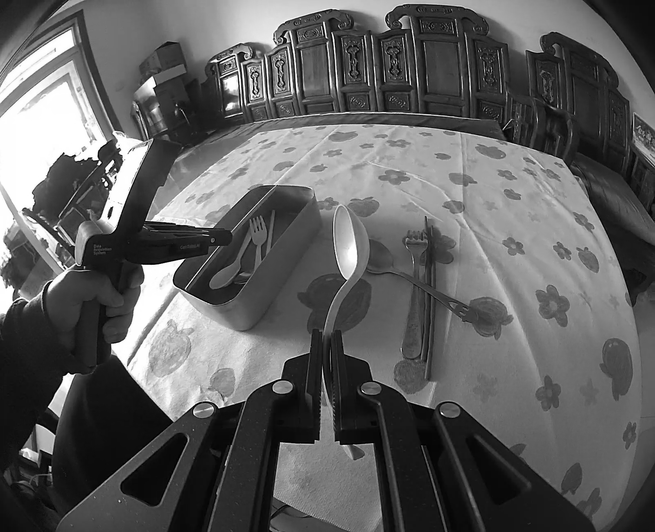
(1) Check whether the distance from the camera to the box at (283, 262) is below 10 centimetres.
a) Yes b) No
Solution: b) No
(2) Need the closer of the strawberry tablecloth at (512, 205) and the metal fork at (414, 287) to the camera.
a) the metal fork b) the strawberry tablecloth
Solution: a) the metal fork
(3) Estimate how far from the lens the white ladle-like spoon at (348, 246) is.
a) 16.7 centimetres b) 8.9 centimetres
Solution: a) 16.7 centimetres
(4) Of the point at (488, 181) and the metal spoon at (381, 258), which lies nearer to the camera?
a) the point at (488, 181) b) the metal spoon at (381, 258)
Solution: b) the metal spoon at (381, 258)
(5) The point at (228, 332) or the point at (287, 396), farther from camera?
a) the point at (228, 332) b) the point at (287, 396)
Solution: a) the point at (228, 332)
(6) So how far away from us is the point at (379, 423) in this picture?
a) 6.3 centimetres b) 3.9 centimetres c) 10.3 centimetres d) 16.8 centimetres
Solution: a) 6.3 centimetres
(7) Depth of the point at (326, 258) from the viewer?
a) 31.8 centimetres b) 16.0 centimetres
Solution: a) 31.8 centimetres
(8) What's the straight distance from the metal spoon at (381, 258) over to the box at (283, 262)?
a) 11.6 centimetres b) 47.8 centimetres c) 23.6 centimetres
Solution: a) 11.6 centimetres
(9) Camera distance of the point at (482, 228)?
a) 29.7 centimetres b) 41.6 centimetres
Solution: a) 29.7 centimetres
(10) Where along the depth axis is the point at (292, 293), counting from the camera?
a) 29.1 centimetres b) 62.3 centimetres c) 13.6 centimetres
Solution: a) 29.1 centimetres
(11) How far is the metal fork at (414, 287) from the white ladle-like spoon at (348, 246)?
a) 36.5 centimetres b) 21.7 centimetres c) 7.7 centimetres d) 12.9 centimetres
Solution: d) 12.9 centimetres
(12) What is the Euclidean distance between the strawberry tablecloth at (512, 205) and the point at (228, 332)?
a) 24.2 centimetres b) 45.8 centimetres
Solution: b) 45.8 centimetres
